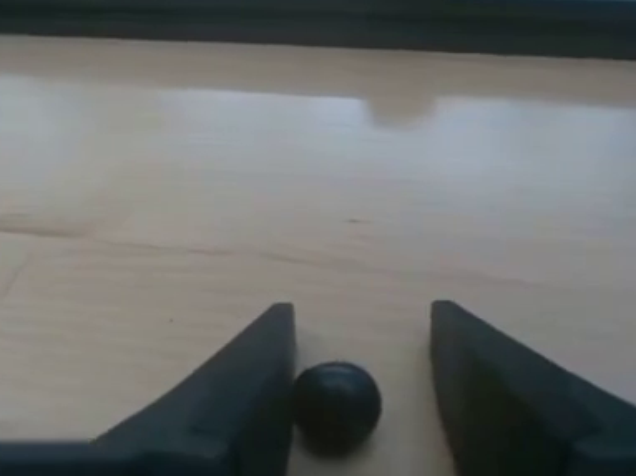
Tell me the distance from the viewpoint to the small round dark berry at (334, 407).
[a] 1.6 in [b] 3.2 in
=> [b]
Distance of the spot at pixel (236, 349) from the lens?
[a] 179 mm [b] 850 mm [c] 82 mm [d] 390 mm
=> [c]
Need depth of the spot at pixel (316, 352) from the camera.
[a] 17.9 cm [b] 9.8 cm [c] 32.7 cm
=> [b]
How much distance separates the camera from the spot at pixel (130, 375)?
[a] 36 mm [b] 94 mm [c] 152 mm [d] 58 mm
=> [b]
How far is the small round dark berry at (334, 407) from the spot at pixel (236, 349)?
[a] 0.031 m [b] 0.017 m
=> [b]
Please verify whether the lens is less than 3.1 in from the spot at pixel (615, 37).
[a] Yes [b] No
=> [b]
